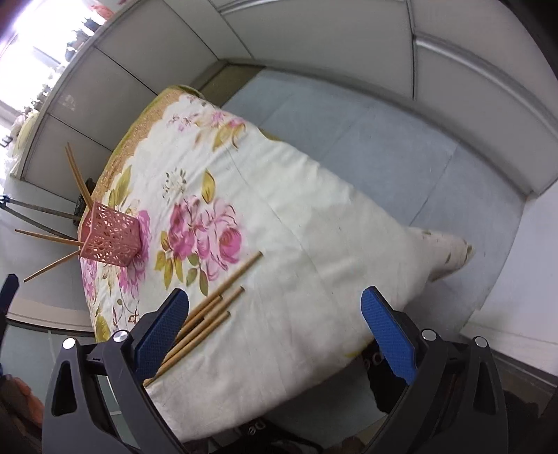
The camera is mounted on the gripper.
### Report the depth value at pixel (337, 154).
Around 55.7 cm.

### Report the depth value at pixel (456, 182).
Around 39.0 cm.

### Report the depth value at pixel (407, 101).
Around 43.1 cm.

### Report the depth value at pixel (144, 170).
Around 38.5 cm.

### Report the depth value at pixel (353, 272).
Around 16.3 cm.

